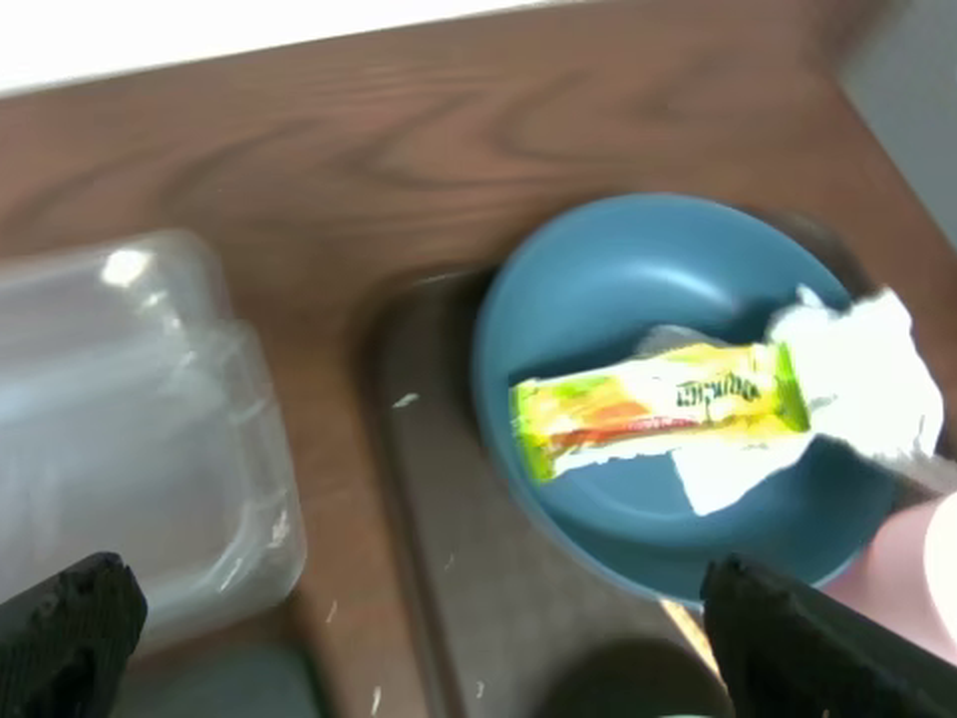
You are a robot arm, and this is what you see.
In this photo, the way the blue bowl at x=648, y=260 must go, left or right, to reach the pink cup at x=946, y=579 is right.
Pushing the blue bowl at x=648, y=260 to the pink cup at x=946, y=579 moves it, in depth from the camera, closer
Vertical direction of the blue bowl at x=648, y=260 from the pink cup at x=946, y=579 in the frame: up
